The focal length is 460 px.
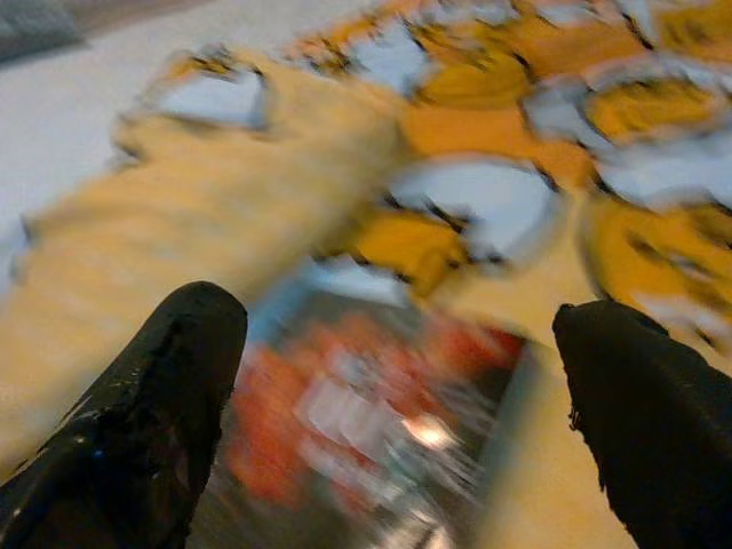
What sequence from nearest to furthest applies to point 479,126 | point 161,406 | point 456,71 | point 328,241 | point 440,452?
point 161,406
point 440,452
point 328,241
point 479,126
point 456,71

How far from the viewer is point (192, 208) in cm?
28.5

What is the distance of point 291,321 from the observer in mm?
272

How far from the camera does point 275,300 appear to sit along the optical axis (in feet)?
0.937

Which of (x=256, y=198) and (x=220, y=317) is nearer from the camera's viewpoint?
(x=220, y=317)

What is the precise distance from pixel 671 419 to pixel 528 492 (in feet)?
0.450

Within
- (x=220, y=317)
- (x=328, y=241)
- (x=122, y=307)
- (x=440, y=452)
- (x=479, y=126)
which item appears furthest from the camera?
(x=479, y=126)

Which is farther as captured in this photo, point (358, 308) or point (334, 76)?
point (334, 76)

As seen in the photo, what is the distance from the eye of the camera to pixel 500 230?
0.317 metres

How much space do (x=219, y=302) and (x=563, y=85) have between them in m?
0.526

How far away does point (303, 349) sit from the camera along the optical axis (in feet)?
0.834

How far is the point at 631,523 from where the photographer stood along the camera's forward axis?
7.5 cm

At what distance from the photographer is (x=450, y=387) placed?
21.8cm

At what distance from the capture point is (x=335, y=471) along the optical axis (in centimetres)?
20.0

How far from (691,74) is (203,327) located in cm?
60.2

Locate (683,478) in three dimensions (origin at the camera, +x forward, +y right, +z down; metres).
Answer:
(0.064, 0.043, 0.028)

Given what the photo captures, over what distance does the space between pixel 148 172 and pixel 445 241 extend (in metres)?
0.214

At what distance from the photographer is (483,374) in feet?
0.723

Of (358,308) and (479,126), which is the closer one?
(358,308)

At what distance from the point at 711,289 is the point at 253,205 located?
268 mm

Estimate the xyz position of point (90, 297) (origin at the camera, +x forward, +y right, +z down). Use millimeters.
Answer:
(250, -149, 14)

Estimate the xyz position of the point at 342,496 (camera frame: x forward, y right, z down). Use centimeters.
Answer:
(19.1, -1.0, 9.2)

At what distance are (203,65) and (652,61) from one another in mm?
499
